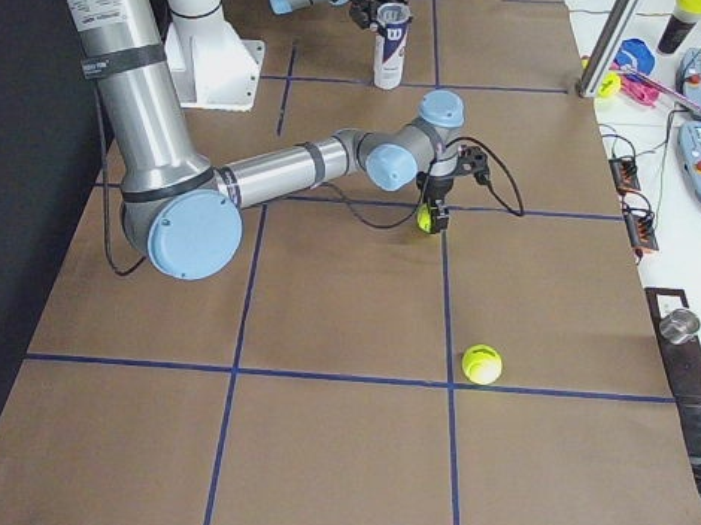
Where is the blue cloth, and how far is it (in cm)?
(634, 52), 168.5 cm
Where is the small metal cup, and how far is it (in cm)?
(677, 325), 107.8 cm
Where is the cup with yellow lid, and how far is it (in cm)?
(689, 5), 155.9 cm
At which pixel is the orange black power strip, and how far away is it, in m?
(642, 231), 1.278 m
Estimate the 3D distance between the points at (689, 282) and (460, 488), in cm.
74.3
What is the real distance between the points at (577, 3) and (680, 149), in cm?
67.3
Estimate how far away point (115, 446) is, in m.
0.946
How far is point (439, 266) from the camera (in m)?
1.149
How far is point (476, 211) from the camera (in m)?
1.228
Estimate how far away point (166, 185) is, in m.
0.646
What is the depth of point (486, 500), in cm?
89.6
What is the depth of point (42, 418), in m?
0.974
